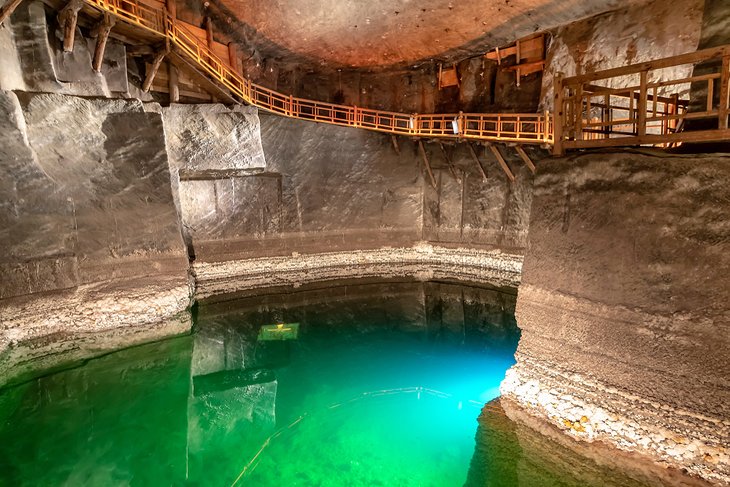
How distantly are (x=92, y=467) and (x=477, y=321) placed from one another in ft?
29.1

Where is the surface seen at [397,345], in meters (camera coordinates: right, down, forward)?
(0.74, 2.33, 9.79)

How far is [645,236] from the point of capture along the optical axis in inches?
199

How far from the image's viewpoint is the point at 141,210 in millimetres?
10594

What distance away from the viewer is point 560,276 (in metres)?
5.85

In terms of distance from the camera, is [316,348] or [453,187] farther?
[453,187]

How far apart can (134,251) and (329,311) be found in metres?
5.20

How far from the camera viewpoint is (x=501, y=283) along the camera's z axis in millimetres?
14273

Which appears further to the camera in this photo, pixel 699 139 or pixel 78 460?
pixel 78 460

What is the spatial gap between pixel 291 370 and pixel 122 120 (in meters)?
7.10

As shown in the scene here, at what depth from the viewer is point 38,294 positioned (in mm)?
9000

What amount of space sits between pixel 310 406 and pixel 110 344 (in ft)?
16.4

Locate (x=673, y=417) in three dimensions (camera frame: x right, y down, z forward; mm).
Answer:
(3497, 1972, 4848)

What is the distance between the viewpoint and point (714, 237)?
4.56 m

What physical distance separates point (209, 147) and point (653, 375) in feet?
39.8

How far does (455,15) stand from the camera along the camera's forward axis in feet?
43.4

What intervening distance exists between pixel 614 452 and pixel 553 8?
11716 mm

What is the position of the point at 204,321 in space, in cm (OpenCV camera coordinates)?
(-415, 202, 1106)

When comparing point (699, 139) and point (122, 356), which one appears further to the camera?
point (122, 356)

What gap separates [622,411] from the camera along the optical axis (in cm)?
523

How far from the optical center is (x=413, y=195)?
55.1 ft

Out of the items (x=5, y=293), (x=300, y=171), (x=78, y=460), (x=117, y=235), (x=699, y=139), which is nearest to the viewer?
(x=699, y=139)

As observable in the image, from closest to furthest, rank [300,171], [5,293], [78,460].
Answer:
[78,460], [5,293], [300,171]
